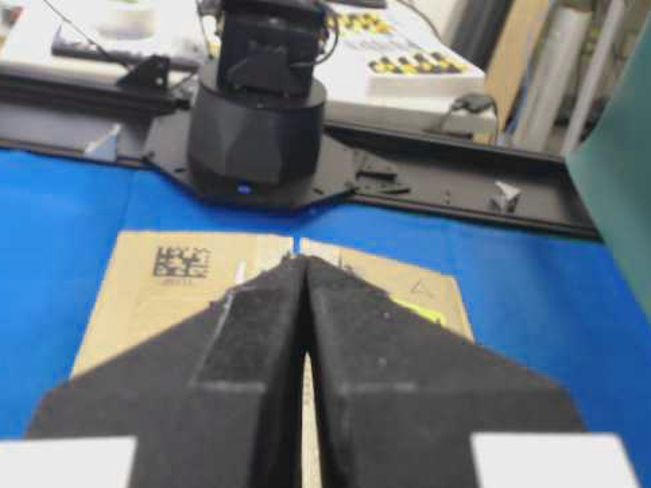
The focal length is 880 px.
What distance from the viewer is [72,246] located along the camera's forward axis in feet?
2.27

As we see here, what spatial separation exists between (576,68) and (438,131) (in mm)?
1871

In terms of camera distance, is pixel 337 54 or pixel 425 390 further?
pixel 337 54

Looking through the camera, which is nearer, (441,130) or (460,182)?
(460,182)

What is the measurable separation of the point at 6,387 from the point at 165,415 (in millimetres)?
488

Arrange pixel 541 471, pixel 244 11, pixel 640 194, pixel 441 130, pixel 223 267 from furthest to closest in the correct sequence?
pixel 441 130 > pixel 640 194 > pixel 244 11 > pixel 223 267 > pixel 541 471

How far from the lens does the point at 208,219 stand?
30.24 inches

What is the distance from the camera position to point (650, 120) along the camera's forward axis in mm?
840

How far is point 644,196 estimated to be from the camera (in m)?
0.83

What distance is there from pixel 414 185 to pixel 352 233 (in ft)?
0.47

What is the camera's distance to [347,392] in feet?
0.29

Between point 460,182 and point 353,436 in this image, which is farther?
point 460,182

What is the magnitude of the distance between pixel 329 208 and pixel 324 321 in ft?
2.34

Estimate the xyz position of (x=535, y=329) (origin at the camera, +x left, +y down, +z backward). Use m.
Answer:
(-0.172, 0.070, -0.721)

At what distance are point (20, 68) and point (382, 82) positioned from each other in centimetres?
48.0

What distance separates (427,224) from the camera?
84.6 cm

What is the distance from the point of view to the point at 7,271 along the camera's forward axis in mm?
645

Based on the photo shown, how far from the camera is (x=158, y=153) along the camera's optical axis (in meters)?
0.82

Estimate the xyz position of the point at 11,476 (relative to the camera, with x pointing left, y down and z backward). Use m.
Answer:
(0.029, 0.021, -0.080)

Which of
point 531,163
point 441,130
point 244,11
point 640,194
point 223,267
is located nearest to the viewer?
point 223,267

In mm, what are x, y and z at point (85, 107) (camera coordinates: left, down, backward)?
(253, -144, -918)

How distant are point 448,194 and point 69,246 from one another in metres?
0.40

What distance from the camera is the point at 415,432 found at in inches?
3.46
